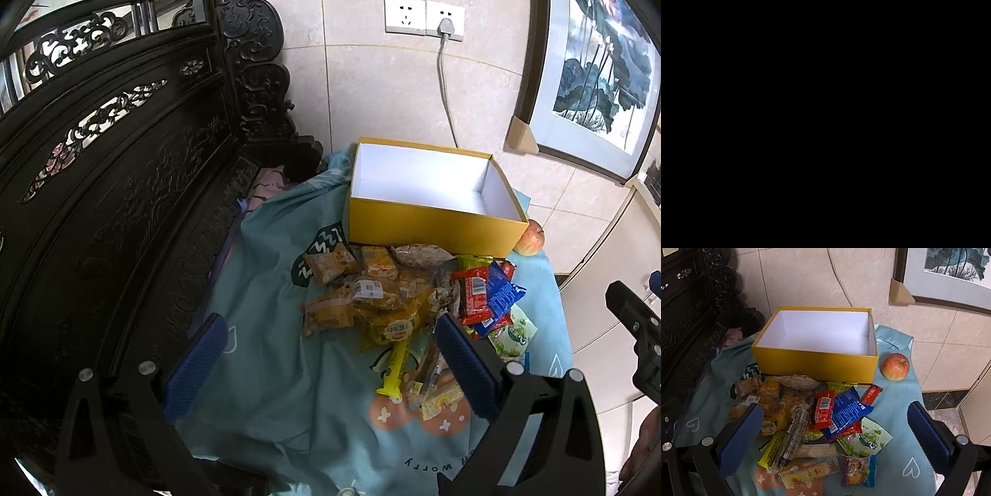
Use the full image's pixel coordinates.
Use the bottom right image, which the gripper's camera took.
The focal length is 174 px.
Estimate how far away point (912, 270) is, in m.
0.481
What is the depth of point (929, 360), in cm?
80.3
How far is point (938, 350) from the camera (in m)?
0.753
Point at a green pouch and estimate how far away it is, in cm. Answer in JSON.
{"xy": [866, 439], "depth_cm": 33.4}
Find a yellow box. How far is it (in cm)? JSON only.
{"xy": [815, 362], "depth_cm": 41.2}
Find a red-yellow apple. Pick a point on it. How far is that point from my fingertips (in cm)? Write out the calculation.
Where the fingertips would meet: pixel (837, 401), depth ~ 12.9 cm
Red-yellow apple: pixel (895, 366), depth ~ 43.4 cm
Ahead = object depth - fingertip depth = 43.4 - 12.9 = 30.5 cm
Right of the fingertips ~ 15.4 cm
Down from the fingertips ~ -0.3 cm
Straight-line distance = sqrt(ahead**2 + right**2 + down**2) = sqrt(30.5**2 + 15.4**2 + (-0.3)**2) = 34.2 cm
